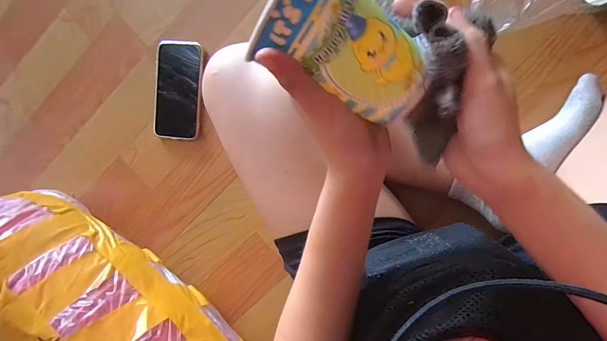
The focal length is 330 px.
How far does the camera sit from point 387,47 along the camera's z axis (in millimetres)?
200

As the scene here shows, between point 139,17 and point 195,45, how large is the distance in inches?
4.40

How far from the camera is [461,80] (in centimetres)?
21.2

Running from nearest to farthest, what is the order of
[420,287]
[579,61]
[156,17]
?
[420,287], [579,61], [156,17]

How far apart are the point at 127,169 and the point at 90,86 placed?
0.515ft

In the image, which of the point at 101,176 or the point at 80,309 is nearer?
the point at 80,309

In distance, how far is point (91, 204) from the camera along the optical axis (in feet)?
1.872

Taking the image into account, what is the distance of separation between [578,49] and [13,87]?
881mm

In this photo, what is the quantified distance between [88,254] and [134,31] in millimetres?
351

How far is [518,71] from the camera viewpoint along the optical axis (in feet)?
1.506

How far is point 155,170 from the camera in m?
0.541

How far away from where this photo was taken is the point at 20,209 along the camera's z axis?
1.449 ft

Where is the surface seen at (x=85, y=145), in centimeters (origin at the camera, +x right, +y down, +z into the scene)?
(-36.7, -4.2, 55.5)

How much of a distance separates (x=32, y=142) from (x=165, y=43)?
0.308 m

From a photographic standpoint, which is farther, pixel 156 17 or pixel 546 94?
pixel 156 17

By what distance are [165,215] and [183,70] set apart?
0.775 feet

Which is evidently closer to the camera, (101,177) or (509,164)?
(509,164)

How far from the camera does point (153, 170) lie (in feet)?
1.777

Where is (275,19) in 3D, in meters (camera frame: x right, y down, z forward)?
(-0.016, -0.085, 0.185)

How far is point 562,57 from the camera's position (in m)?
0.446

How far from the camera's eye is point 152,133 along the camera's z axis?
528 mm

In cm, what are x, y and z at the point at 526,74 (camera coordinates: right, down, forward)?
(31.1, -13.3, 46.0)

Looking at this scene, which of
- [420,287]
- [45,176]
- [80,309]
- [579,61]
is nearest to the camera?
[420,287]
